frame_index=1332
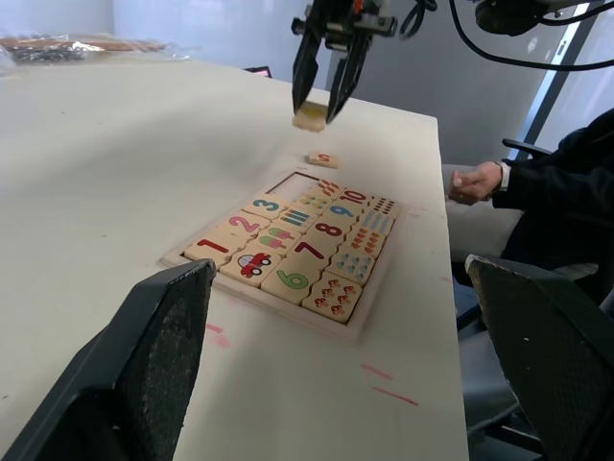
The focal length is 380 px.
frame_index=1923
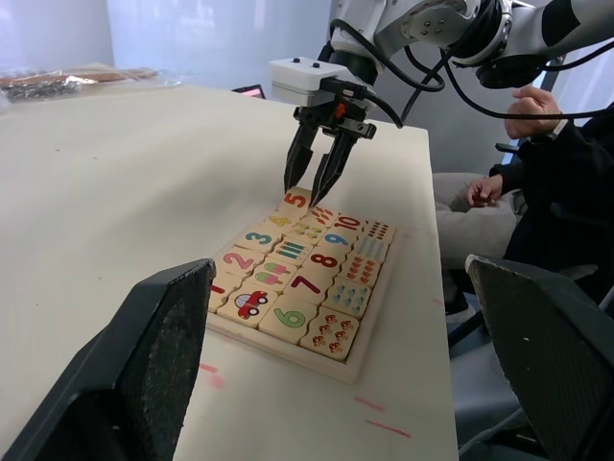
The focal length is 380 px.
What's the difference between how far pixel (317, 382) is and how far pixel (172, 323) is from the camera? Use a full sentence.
With pixel (172, 323) set to zero depth, pixel (317, 382) sits at 13 cm.
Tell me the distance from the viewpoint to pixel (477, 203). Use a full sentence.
Pixel (477, 203) has a depth from the camera of 113 cm.
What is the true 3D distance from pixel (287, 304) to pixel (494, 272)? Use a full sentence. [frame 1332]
The vector from pixel (287, 304) to pixel (494, 272) has a length of 14 cm.
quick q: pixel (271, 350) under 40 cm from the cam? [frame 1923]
Yes.
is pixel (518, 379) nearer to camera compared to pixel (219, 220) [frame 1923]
Yes.
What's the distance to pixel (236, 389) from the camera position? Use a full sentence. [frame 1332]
The camera is separated from pixel (236, 389) by 17 cm.
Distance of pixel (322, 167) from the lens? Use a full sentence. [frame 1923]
Looking through the camera, pixel (322, 167) is about 37 cm away.
